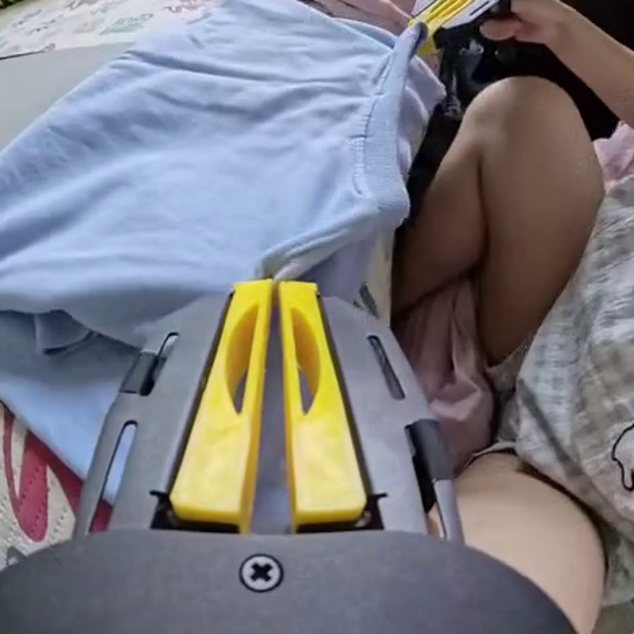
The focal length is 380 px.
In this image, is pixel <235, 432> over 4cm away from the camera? yes
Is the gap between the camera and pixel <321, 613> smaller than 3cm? no
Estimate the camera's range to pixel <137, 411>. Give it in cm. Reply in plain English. In this image, the depth of pixel <137, 411> is roughly 7.5cm.
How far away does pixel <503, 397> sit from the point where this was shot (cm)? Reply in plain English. The depth of pixel <503, 397> is 50.8cm.
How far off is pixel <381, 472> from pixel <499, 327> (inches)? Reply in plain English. The Euclidean distance from pixel <499, 327> to pixel <381, 472> measures 19.9in.
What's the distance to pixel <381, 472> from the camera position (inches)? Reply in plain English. The camera sees pixel <381, 472> at a depth of 2.8in.
